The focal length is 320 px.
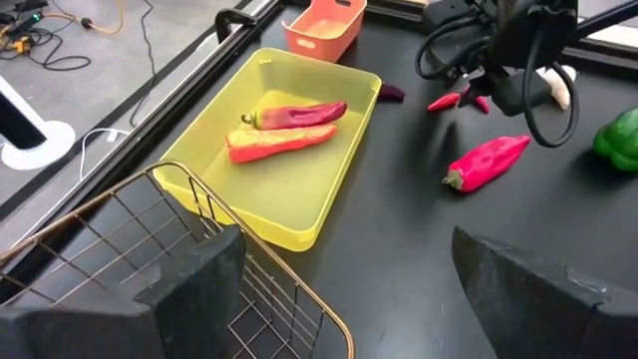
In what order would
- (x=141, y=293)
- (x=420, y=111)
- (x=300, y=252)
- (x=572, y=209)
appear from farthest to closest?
1. (x=420, y=111)
2. (x=572, y=209)
3. (x=300, y=252)
4. (x=141, y=293)

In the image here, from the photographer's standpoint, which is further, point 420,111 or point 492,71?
point 420,111

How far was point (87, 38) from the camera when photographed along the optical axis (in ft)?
6.99

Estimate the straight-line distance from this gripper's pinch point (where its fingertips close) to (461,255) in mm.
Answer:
35

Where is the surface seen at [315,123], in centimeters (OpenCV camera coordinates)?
(-0.8, -8.0, 43.6)

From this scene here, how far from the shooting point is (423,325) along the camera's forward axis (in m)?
0.32

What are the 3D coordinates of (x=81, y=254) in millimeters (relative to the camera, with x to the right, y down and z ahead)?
(-265, 80, 352)

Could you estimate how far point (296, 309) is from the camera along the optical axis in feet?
1.06

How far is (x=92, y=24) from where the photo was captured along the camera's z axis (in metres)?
2.21

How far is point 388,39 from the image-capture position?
59.6 cm

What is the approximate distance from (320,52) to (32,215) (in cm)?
144.6

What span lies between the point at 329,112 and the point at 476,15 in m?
0.20

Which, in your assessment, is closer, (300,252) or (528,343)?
(528,343)

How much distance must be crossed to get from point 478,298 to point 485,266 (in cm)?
1.1

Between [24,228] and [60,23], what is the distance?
1.74m

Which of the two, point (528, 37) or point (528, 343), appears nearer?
point (528, 343)

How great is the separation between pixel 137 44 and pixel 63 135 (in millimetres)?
901

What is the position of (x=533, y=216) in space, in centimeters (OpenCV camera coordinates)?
(25.6, 4.1, 38.6)

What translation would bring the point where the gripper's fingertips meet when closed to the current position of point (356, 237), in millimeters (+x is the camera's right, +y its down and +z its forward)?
(29, 44, 259)

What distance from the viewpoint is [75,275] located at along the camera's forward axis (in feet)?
1.11

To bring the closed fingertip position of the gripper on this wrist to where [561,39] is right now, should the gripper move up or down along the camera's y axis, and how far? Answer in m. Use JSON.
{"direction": "up", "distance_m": 0.142}

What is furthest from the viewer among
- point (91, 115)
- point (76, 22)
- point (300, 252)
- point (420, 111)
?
point (76, 22)

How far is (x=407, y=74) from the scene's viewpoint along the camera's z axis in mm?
537

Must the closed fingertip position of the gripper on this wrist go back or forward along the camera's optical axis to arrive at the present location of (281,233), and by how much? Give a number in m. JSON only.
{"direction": "forward", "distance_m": 0.209}

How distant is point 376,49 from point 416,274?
410 mm

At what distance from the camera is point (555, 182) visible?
1.359 feet

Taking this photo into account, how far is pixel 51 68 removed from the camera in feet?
6.40
